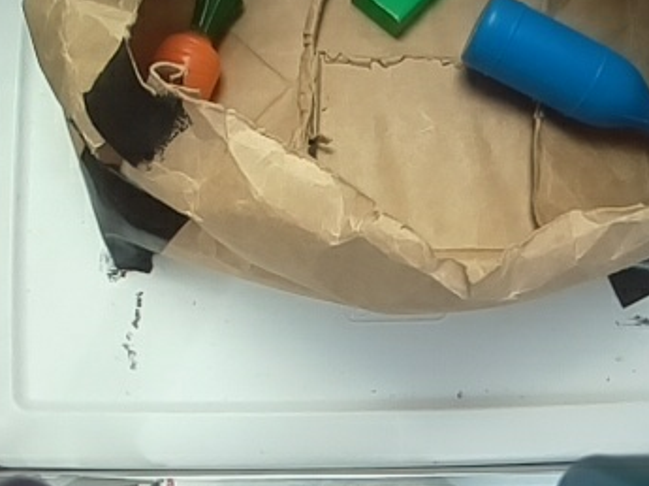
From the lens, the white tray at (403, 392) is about 27.8 centimeters away.
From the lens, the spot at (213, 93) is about 29.8 centimeters away.
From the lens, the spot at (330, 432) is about 27.5 centimeters away.
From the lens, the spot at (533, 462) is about 27.3 centimeters away.
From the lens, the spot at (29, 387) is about 28.0 centimeters away.
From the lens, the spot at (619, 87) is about 27.2 centimeters away.
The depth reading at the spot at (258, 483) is 27.2 centimeters.
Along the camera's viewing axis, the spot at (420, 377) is 27.9 centimeters out.
